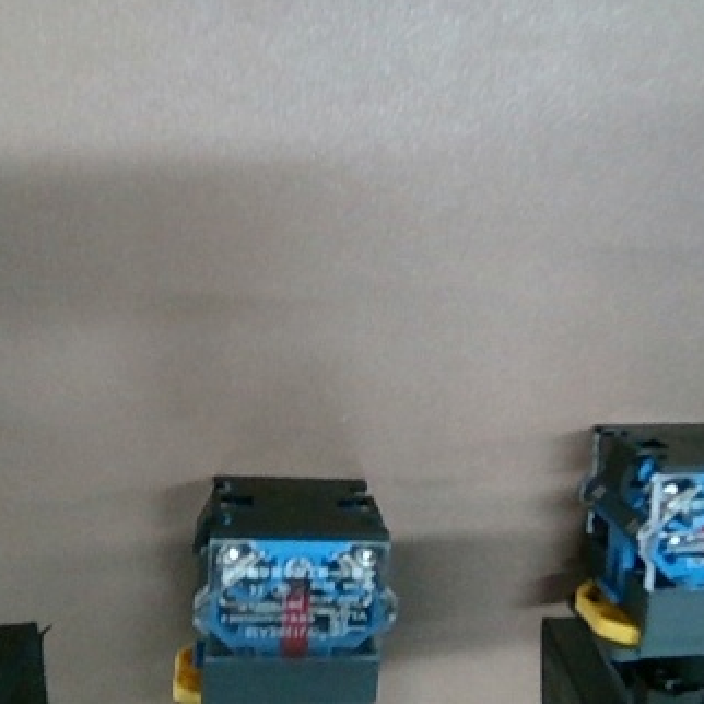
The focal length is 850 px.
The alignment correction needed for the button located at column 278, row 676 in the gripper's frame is 0.2 centimetres to the left and 0.2 centimetres down.
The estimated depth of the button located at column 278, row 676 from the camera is 15.2 centimetres.
